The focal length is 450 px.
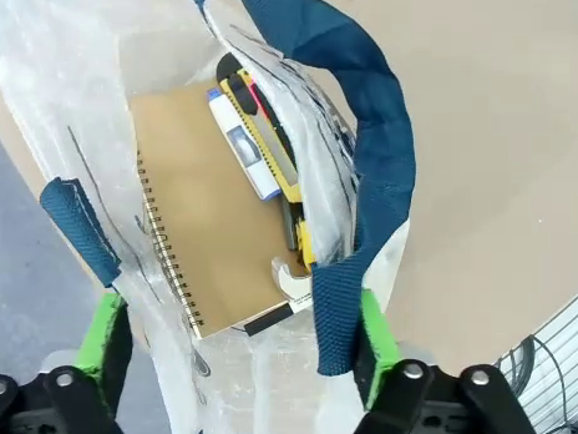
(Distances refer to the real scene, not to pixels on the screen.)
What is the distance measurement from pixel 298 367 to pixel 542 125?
350 mm

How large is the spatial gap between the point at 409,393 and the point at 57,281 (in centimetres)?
152.7

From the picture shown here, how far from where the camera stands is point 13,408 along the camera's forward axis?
0.087 m

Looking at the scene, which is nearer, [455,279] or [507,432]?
[507,432]

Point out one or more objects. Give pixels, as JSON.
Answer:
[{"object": "brown spiral-bound notebook", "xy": [196, 218]}]

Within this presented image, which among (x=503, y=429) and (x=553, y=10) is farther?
(x=553, y=10)

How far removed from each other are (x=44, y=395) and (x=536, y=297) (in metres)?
0.487

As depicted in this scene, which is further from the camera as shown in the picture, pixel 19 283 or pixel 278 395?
pixel 19 283

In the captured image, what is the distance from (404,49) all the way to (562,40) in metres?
0.184

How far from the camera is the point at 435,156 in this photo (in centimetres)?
41.5

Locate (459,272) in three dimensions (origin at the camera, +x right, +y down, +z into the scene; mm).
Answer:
(174, 57, 437)

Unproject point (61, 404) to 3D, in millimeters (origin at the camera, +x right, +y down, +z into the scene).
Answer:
(-50, 43, 87)

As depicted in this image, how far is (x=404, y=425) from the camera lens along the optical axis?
0.295ft

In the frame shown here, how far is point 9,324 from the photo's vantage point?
1.419 meters

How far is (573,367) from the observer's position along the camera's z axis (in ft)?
2.092

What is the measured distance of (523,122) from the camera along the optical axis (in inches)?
16.03

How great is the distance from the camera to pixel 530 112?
405 mm

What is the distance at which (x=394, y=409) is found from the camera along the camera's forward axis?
95mm
